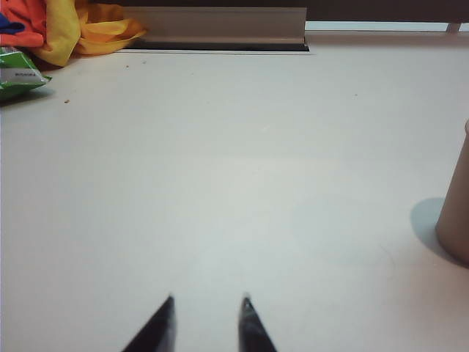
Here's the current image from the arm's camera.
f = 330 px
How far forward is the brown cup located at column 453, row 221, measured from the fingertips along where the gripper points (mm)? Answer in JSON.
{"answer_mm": 133}
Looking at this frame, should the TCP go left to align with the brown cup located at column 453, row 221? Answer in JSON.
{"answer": false}
